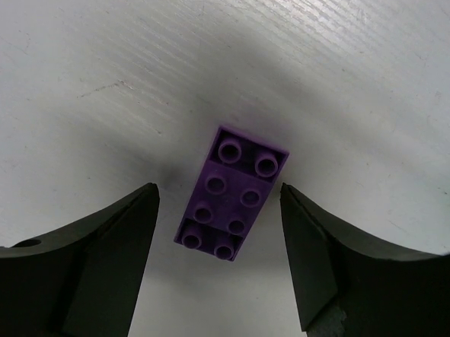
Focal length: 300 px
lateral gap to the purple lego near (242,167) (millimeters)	right by 11
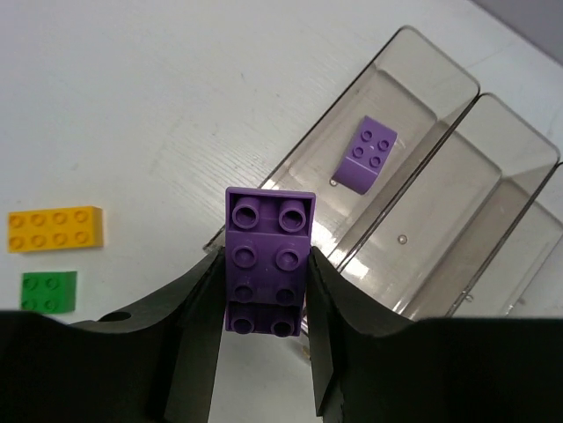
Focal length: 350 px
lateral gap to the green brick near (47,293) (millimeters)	left by 172
